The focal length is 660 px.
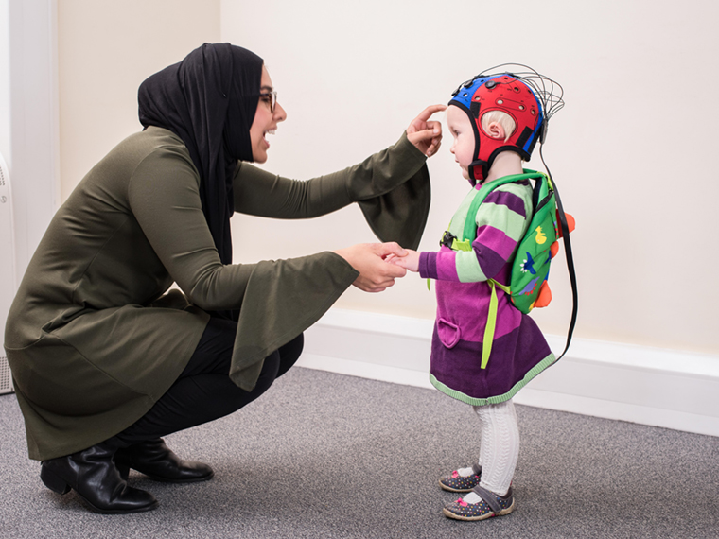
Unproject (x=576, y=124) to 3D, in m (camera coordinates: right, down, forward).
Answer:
(0.75, -0.50, 2.25)

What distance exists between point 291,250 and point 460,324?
1.52 metres

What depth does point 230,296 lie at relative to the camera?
134cm

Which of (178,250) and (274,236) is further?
(274,236)

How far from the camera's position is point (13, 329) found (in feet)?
4.75

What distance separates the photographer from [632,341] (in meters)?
2.27

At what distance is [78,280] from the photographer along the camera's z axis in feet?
4.73

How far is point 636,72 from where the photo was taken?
216cm

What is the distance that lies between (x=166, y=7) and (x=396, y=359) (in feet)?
5.66

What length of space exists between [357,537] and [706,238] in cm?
151

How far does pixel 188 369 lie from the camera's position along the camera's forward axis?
145 centimetres

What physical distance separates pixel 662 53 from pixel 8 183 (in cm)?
217

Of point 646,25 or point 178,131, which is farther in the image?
point 646,25

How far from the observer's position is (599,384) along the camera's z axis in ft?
7.22

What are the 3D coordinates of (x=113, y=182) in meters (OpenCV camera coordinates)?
(-0.53, -0.19, 1.40)

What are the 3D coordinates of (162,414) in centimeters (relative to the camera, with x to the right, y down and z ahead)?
(-44, 32, 145)

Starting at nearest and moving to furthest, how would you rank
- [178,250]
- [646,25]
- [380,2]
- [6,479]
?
[178,250]
[6,479]
[646,25]
[380,2]

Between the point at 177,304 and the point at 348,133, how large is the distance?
4.28 ft

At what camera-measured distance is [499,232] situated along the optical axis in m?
1.38

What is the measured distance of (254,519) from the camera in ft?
4.81

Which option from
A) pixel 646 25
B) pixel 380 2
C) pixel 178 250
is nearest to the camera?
pixel 178 250

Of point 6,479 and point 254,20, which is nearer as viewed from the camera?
point 6,479

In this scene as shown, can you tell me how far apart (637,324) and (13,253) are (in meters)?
2.11
